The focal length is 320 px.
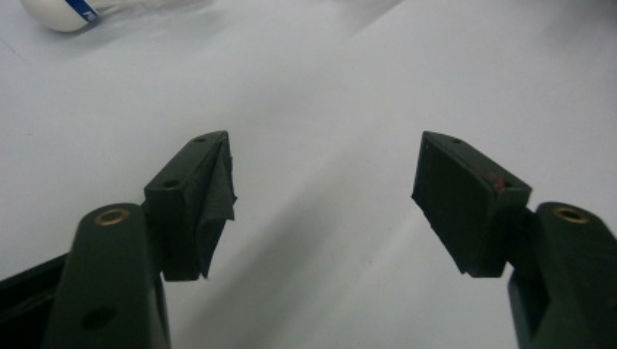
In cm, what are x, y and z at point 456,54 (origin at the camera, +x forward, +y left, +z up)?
(20.1, -9.4, 7.7)

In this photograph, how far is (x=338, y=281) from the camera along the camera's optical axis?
0.461ft

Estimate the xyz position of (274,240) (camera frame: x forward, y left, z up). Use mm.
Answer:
(141, 15, -29)

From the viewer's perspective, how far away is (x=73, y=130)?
139mm

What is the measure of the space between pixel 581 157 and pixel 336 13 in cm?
17.5

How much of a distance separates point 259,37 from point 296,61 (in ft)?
0.08

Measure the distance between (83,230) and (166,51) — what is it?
122mm

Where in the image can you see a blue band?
(83, 9)

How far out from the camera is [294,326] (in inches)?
5.16

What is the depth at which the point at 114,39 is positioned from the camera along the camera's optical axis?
0.515ft

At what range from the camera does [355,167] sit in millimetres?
161

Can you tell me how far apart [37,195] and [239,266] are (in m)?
0.09

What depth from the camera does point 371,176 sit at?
16.1cm

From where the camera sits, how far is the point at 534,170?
183 mm

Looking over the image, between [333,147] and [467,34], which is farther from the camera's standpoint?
[467,34]

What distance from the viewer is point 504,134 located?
0.19m

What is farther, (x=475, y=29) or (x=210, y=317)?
(x=475, y=29)

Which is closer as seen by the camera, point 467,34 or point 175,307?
point 175,307
